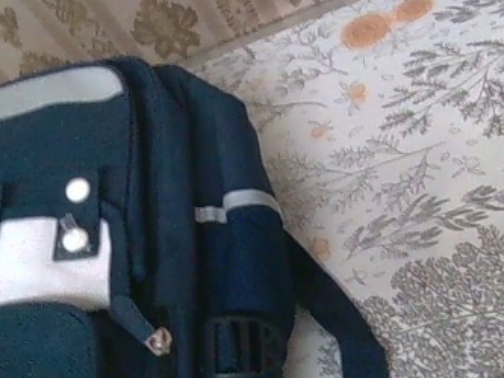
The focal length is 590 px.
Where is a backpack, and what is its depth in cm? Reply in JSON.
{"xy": [77, 272], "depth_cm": 31.9}
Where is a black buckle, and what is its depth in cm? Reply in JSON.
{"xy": [242, 345], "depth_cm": 29.4}
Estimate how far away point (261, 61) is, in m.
0.511
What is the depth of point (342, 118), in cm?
43.2
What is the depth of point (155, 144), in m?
0.363
